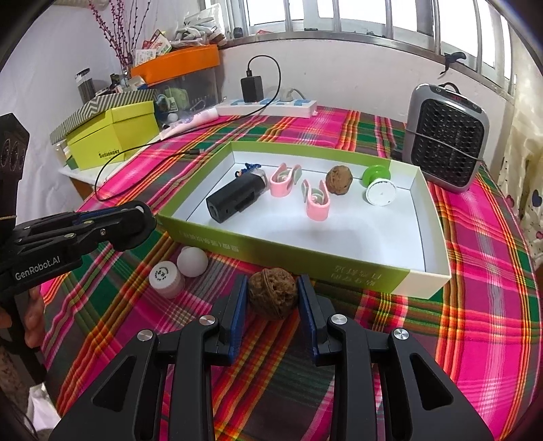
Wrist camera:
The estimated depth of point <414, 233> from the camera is 169 mm.
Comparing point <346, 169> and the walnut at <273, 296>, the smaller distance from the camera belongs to the walnut at <273, 296>.
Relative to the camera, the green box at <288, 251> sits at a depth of 135 mm.
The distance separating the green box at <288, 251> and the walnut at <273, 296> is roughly 38 mm.
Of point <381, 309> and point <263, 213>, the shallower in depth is point <381, 309>.
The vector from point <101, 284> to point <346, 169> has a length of 286 mm.
